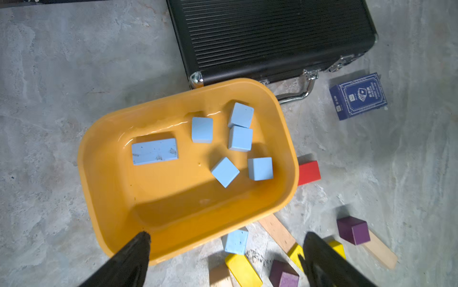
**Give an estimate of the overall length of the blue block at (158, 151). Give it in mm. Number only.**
61

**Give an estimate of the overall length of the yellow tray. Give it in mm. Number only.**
247

